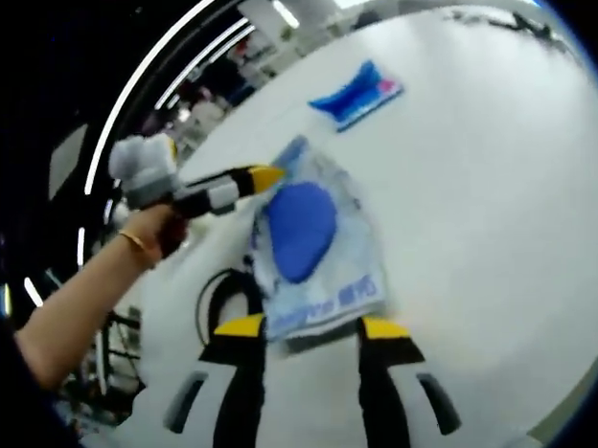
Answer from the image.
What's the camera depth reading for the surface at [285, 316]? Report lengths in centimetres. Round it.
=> Maybe 15 cm.
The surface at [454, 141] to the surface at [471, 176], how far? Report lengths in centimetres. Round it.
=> About 5 cm.
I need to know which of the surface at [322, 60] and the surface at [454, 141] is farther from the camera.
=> The surface at [322, 60] sits farther back.
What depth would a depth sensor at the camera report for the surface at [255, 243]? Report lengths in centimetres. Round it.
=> I'd say 23 cm.
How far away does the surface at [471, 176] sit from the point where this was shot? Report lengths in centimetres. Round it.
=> Maybe 12 cm.
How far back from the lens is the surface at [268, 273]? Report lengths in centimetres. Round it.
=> Close to 19 cm.
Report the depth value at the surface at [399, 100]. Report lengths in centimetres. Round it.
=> Around 21 cm.
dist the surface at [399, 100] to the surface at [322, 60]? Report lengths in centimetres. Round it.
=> Roughly 50 cm in a straight line.
